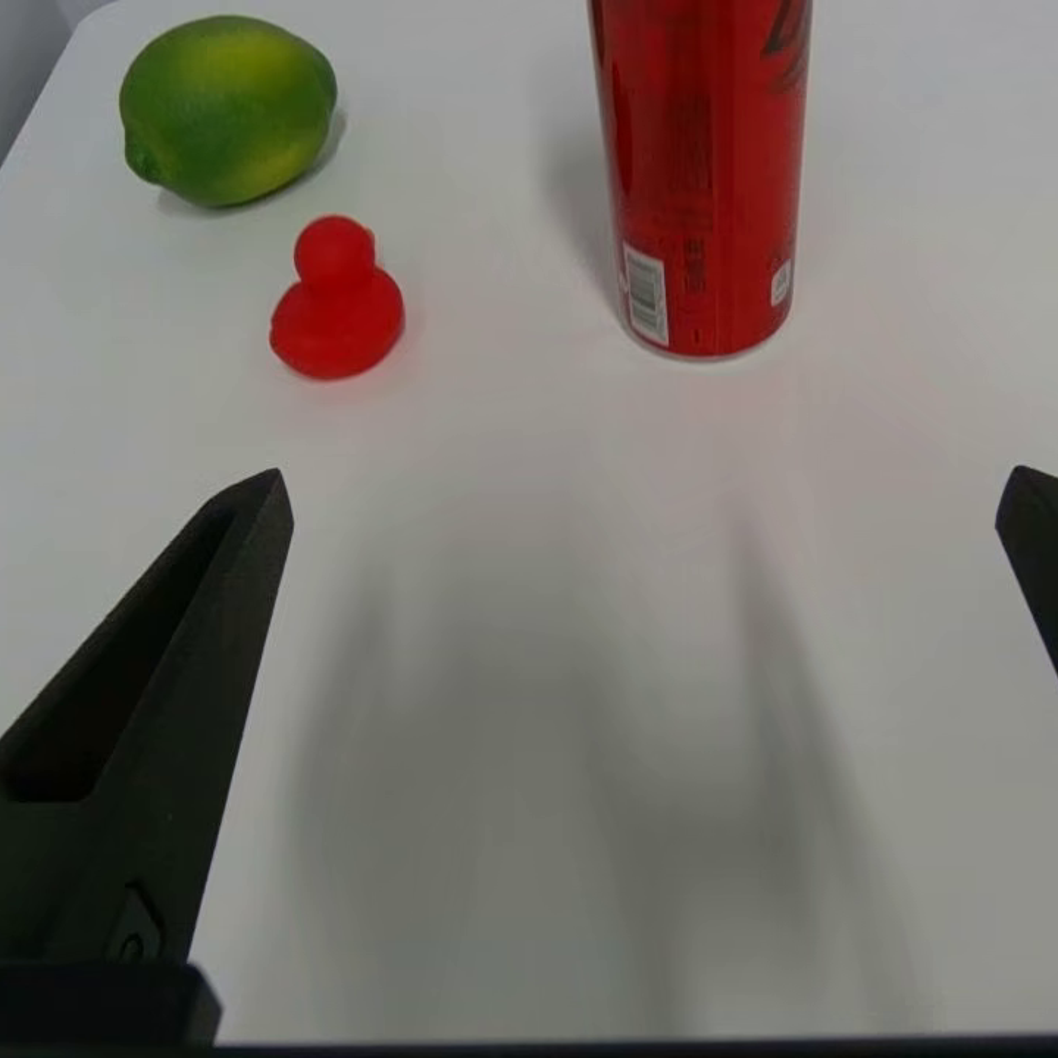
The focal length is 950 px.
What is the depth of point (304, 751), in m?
0.246
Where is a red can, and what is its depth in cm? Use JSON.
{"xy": [698, 56], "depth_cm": 22.7}
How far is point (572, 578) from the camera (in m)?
0.268
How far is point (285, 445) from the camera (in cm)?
31.2
